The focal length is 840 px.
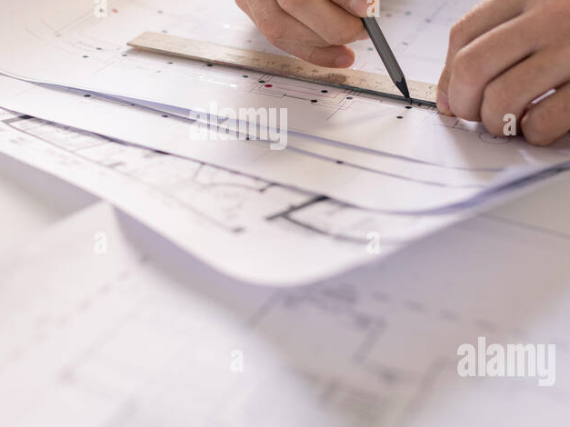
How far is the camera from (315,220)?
504mm

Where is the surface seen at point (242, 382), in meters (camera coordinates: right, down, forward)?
(-0.02, 0.08, 0.41)

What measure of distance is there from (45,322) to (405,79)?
0.36 m

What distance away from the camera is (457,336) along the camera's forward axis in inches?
17.3

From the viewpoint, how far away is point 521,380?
1.38 feet

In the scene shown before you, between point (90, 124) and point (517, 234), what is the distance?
0.32m

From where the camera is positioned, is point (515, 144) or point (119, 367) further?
point (515, 144)

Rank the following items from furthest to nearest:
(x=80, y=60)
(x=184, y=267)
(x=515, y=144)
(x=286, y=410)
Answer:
(x=80, y=60)
(x=515, y=144)
(x=184, y=267)
(x=286, y=410)

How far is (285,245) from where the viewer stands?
477mm

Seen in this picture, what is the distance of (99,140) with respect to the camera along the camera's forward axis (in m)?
0.60

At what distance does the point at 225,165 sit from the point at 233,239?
0.32ft

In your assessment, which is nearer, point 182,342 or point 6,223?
point 182,342

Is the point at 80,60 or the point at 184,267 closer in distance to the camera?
the point at 184,267

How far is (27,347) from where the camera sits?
0.42 metres

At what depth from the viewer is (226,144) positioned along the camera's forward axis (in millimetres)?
595

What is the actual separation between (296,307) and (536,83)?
242 millimetres

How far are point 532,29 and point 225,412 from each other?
344mm

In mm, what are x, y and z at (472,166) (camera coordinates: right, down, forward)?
(122, -31, 557)

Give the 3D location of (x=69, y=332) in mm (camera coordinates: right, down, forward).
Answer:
(-112, 61, 433)

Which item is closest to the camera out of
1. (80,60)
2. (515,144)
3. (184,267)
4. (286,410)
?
(286,410)

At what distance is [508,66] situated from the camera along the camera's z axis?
583 mm

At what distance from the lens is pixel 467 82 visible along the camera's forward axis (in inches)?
23.2
